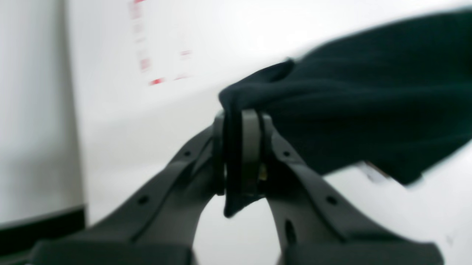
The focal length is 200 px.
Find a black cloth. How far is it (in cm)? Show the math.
Position in the image: (361, 78)
Endpoints: (341, 38), (375, 165)
Span in pixels = sqrt((375 - 341)^2 + (165 - 38)^2) = 131 px
Actual span: about 16.2 cm
Distance = focal length * actual span / span in pixels = 200 * 16.2 / 131 = 24.7 cm
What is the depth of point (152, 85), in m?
0.339
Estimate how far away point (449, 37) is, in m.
0.218
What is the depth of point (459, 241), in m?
0.221
